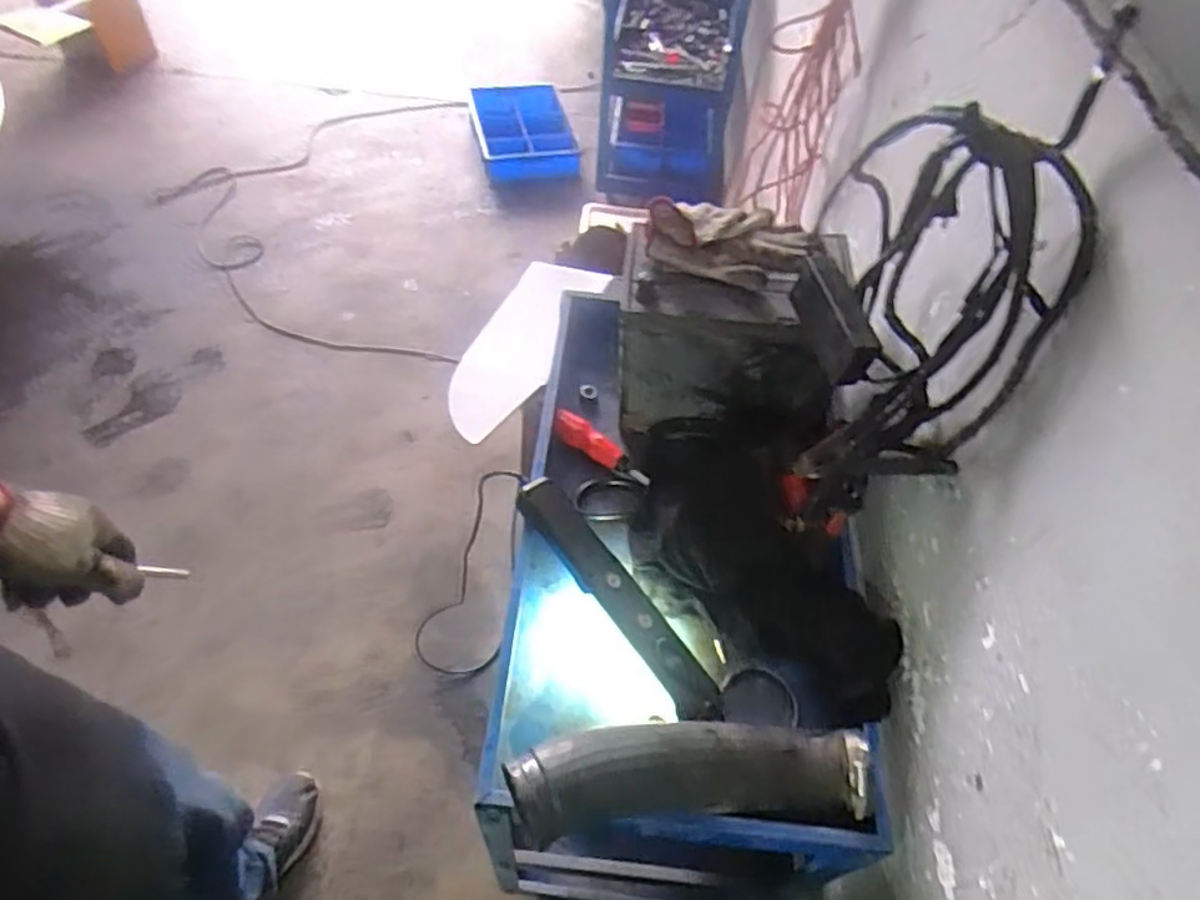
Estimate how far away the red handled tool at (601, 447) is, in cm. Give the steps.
Opposite edges: (553, 421), (649, 480)
Physical size across the line of sight ≈ 13.5 cm
Size in the image = √((649 − 553)² + (480 − 421)²) = 113 px
Focal length ≈ 750 px
Distance from the camera = focal length × physical size / size in the image = 750 × 13.5 / 113 = 89.6 cm
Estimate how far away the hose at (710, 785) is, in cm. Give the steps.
Opposite edges: (508, 790), (869, 759)
Physical size across the line of sight ≈ 30.1 cm
Size in the image = √((869 − 508)² + (790 − 759)²) = 362 px
Distance from the camera = focal length × physical size / size in the image = 750 × 30.1 / 362 = 62.4 cm
